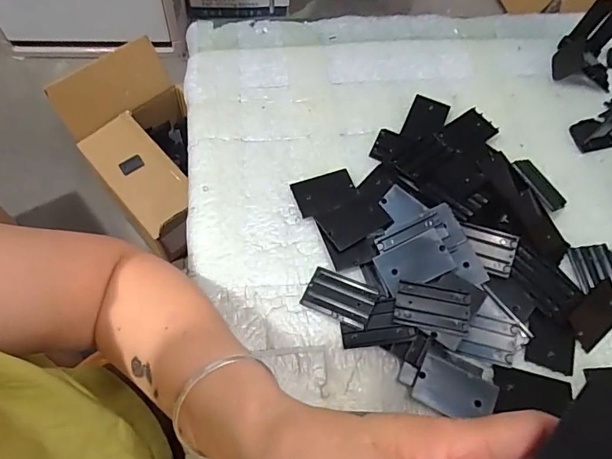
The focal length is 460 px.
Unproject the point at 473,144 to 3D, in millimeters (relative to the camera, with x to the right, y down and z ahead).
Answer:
(156, -80, 438)

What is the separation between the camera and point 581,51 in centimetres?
50.2

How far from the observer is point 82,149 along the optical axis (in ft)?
3.768

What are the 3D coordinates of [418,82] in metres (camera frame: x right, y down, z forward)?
(0.116, -0.152, 0.480)

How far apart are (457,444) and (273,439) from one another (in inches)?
2.74

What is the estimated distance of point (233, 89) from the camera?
455mm

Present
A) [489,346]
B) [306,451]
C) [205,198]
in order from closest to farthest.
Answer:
[306,451], [489,346], [205,198]

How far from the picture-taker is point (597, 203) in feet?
1.441

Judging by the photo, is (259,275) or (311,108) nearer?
(259,275)

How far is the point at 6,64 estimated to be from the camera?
4.336 ft

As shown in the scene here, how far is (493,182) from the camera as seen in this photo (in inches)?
16.23

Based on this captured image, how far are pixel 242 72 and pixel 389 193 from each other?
0.648 feet

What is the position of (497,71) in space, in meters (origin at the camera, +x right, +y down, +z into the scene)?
(0.203, -0.168, 0.498)

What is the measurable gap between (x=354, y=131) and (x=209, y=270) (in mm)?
195

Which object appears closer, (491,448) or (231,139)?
(491,448)

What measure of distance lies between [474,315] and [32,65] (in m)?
1.561

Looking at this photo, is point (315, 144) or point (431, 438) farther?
point (315, 144)

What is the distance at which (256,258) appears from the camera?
384mm

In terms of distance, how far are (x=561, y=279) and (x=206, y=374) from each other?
1.009ft

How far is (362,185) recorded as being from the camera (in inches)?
16.30

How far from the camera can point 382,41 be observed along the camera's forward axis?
19.68 inches

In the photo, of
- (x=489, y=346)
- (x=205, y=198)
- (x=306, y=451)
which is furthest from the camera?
(x=205, y=198)

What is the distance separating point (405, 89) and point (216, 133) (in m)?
0.198
